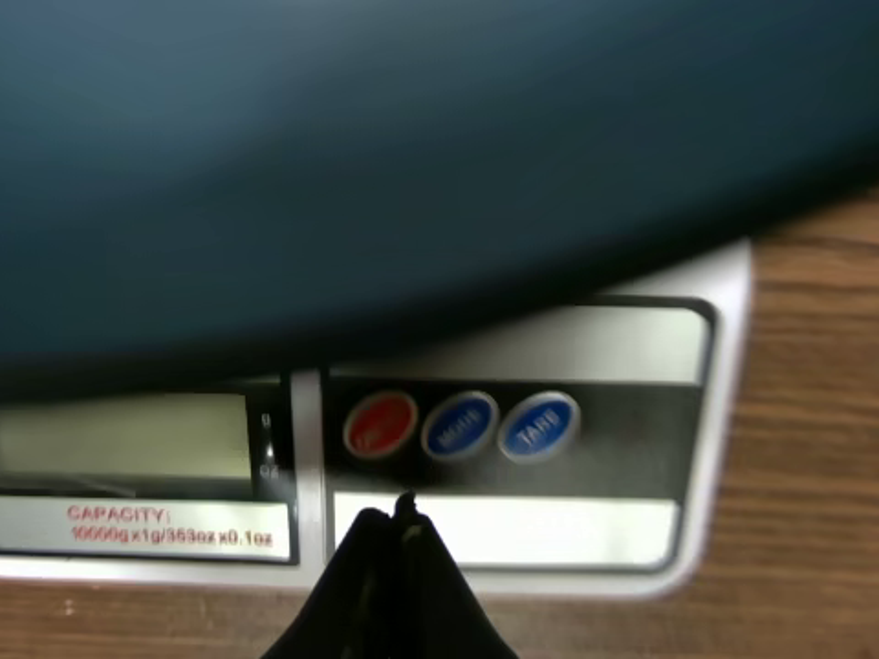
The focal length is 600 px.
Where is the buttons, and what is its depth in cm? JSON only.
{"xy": [458, 425], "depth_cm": 10.7}
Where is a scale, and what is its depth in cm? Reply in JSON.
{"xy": [618, 339], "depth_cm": 10.2}
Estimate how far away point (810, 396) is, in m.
0.123
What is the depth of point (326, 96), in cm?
10.9
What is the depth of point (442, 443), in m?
0.108
